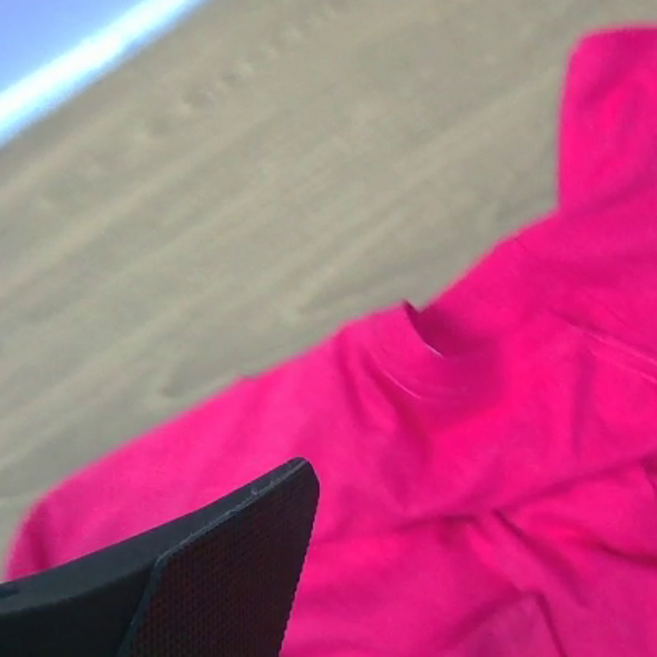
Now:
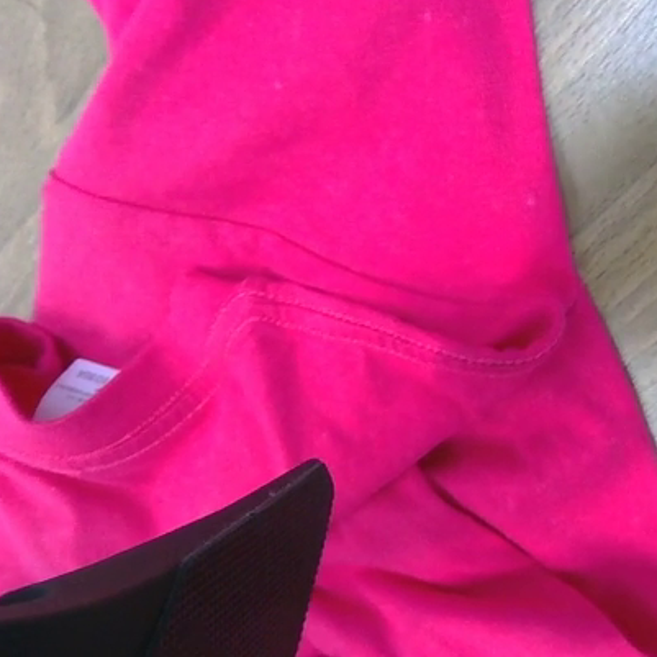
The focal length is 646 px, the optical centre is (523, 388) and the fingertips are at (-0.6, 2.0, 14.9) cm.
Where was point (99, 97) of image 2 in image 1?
[561, 211]
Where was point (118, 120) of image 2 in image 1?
[564, 224]
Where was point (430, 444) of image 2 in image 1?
out of view
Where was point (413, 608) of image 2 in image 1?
[605, 562]
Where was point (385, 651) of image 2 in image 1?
[576, 592]
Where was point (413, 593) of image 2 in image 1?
[600, 553]
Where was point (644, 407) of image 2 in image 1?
out of view
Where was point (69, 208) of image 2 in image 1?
[510, 255]
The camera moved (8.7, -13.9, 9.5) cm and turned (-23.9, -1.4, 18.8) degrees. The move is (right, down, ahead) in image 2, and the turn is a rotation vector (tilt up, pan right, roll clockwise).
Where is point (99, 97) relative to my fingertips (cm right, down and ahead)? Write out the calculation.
Match in image 1: (561, 211)
Lens distortion: small
With the camera's turn undone = (561, 211) rotated by (23.9, 1.4, -18.8) degrees = (463, -141)
Shift in x = 463 - 99 = 364 px
Pixels from centre = 463 - 523 = -60 px
Depth = (focal length × move right - pixels from centre × move ahead) / shift = (646 × 8.7 - (-60) × 9.5) / 364 = (5620.2 - (-570)) / 364 = 6190.2 / 364 = 17.0 cm
Right of the camera ≈ -11.4 cm
Down from the camera ≈ -7.8 cm
From the fingertips = (right, down, depth) - fingertips = (-11.4, -7.8, 17.0) - (-0.6, 2.0, 14.9) = (-10.8, -9.8, 2.1) cm
Would closing now pinch that exact spot? no
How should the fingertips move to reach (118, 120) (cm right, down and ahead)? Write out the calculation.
Match in image 1: (564, 224)
Lens distortion: small
With the camera's turn undone = (564, 224) rotated by (23.9, 1.4, -18.8) degrees = (472, -123)
Shift in x = 472 - 118 = 354 px
Pixels from centre = 472 - 523 = -51 px
Depth = (focal length × move right - pixels from centre × move ahead) / shift = (646 × 8.7 - (-51) × 9.5) / 354 = (5620.2 - (-484.5)) / 354 = 6104.7 / 354 = 17.2 cm
Right of the camera ≈ -11.0 cm
Down from the camera ≈ -7.3 cm
From the fingertips = (right, down, depth) - fingertips = (-11.0, -7.3, 17.2) - (-0.6, 2.0, 14.9) = (-10.4, -9.3, 2.3) cm
Would closing now pinch that exact spot? no
